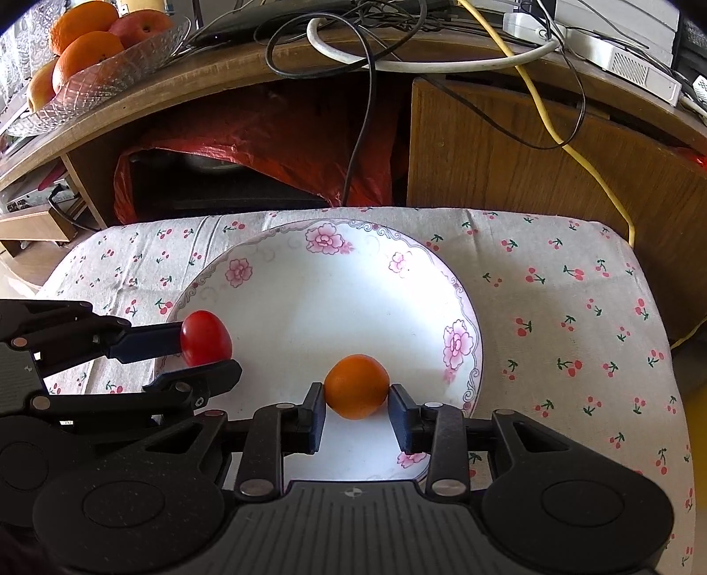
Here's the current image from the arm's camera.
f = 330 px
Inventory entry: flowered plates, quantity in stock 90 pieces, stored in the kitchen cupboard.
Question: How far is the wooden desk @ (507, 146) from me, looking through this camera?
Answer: I'd estimate 8 inches.

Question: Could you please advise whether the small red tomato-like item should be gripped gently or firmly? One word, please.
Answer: Gently

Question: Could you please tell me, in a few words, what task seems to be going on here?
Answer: Gripping small round produce

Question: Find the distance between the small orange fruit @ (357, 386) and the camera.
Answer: Maybe 6 inches.

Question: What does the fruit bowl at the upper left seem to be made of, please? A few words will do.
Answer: Clear cut glass or plastic

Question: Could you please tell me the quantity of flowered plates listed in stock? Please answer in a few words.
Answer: 90 pieces

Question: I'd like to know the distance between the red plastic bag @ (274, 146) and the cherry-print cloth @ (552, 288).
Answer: Close to 11 inches.

